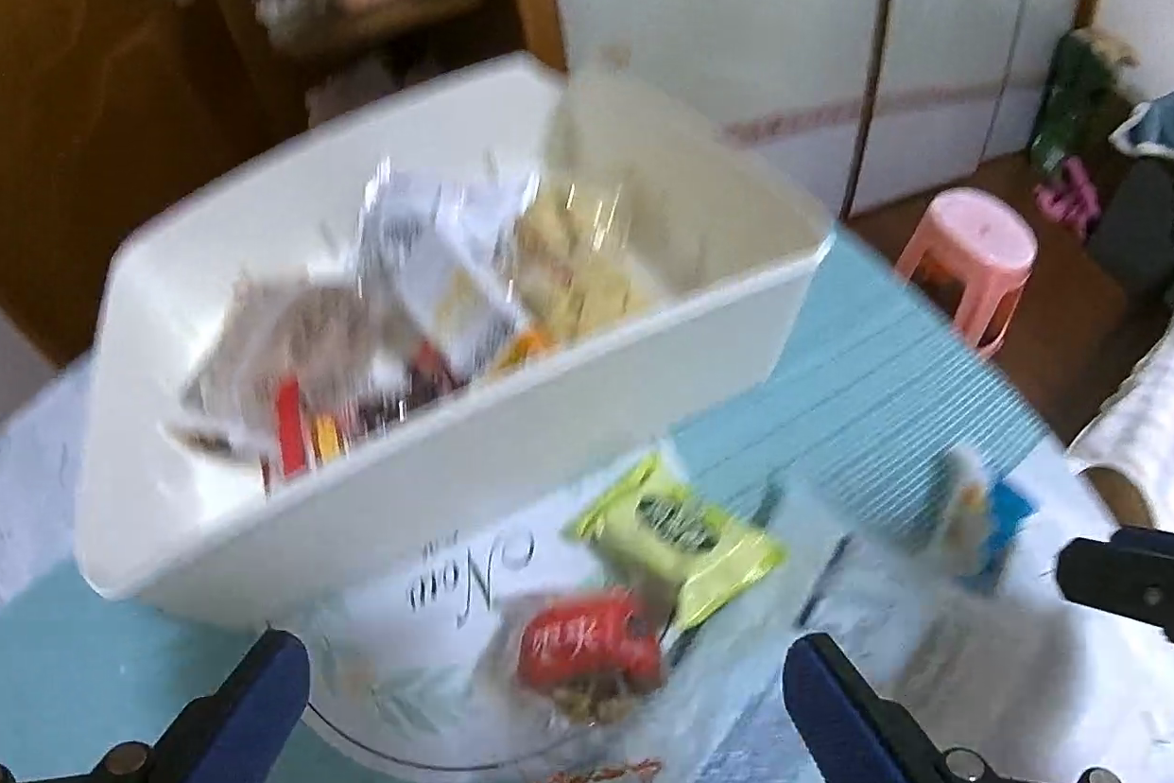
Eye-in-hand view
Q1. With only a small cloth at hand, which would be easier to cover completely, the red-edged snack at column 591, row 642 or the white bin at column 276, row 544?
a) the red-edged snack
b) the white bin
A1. a

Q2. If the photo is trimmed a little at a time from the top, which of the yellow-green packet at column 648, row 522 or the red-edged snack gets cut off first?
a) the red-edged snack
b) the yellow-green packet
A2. b

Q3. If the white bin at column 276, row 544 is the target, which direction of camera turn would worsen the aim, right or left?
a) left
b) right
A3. b

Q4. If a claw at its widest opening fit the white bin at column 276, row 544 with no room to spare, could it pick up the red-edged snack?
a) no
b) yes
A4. b

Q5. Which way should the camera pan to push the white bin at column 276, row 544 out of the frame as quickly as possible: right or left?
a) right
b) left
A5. a

